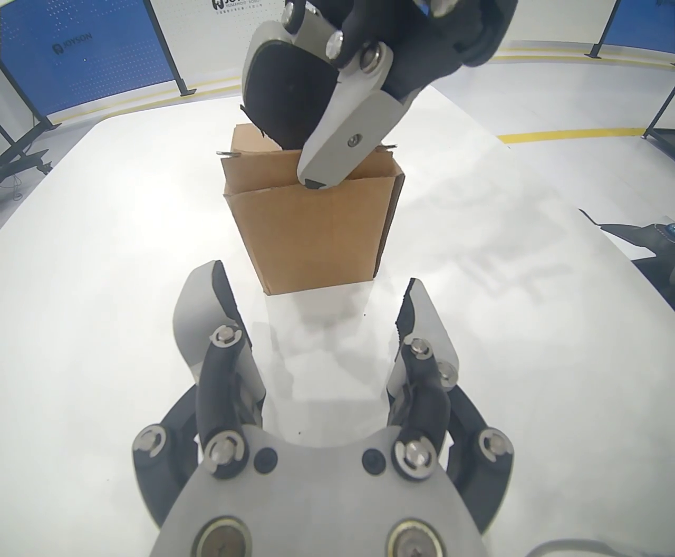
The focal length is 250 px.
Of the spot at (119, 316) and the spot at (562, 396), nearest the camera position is the spot at (562, 396).
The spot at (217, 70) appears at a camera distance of 232.2 centimetres.
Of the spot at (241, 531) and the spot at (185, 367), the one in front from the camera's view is the spot at (241, 531).
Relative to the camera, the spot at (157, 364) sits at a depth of 15.3 centimetres.
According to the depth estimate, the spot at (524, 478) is 11.0 centimetres from the camera.
